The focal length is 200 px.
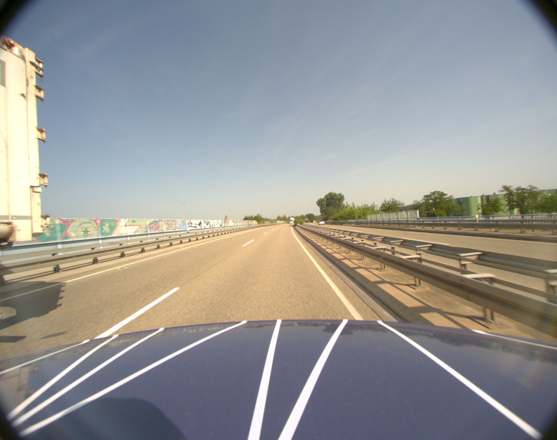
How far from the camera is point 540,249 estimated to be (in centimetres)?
835

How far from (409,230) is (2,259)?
24.5 meters

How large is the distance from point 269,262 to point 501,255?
9.22 meters

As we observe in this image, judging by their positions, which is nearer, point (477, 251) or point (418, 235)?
point (477, 251)

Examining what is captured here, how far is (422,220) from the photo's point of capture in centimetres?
1939

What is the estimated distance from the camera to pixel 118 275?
6735mm

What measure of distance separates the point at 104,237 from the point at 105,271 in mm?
5476

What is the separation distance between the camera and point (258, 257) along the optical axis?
8.89 metres

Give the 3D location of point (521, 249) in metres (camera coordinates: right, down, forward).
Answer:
(10.60, 1.21, 8.57)

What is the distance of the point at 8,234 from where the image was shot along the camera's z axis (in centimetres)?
229

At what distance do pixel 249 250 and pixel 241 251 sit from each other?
19.7 inches

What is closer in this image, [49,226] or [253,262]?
[49,226]

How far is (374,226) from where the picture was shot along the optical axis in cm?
2892

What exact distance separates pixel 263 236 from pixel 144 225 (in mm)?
10353

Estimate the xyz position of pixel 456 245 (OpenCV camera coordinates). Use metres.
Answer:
(9.64, 1.26, 10.65)

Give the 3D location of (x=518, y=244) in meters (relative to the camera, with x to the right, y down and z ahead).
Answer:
(12.12, 1.11, 9.92)

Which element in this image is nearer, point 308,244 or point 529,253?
point 529,253

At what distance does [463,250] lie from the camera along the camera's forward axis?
916 centimetres

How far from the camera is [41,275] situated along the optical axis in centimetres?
708

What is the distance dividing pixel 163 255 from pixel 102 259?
2855mm

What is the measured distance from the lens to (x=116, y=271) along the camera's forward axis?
728 cm

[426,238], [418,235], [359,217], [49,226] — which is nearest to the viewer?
[49,226]

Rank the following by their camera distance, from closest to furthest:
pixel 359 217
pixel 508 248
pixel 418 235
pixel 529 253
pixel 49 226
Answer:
pixel 49 226 < pixel 529 253 < pixel 508 248 < pixel 418 235 < pixel 359 217
